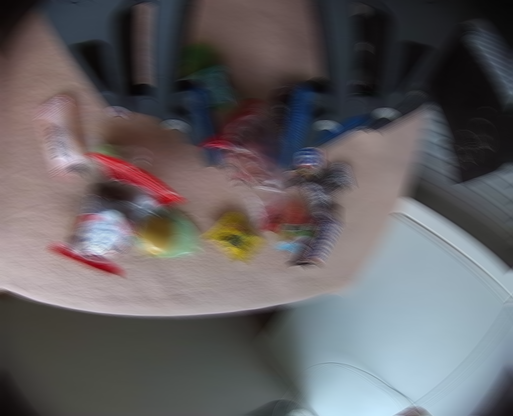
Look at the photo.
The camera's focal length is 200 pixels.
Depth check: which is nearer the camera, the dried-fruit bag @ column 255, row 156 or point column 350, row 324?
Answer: dried-fruit bag @ column 255, row 156
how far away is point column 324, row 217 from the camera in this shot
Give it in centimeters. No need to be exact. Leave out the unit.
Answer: 19
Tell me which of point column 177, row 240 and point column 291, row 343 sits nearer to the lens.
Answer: point column 177, row 240
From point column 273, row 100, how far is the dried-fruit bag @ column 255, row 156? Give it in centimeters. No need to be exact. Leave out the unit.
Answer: 5
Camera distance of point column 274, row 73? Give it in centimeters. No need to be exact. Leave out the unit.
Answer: 12
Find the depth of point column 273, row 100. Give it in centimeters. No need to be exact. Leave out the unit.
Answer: 13
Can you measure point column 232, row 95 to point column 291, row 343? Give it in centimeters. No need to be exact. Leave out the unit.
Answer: 66
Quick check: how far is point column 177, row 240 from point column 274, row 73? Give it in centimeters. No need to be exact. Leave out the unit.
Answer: 14
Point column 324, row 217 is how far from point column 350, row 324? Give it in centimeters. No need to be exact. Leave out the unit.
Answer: 38
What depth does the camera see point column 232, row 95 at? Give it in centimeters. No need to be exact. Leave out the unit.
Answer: 11
